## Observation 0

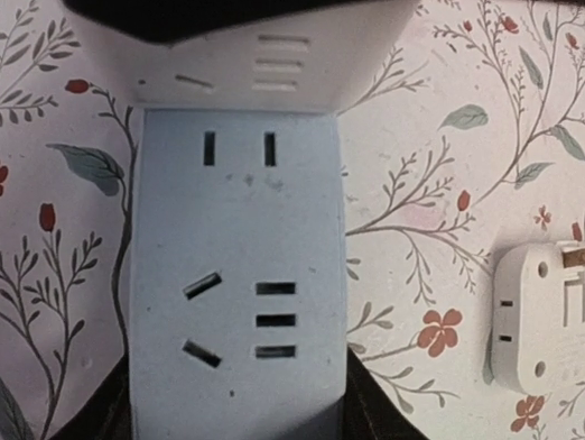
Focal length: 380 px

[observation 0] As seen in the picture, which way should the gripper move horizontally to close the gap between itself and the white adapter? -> right
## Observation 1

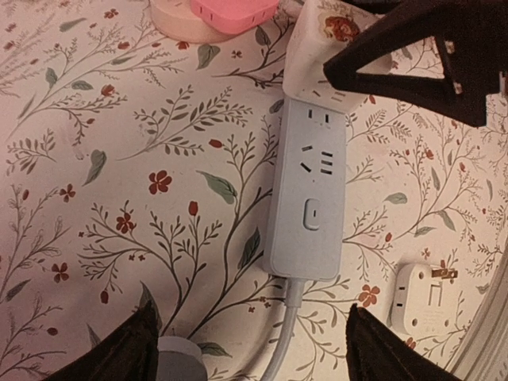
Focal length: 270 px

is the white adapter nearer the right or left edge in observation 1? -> right
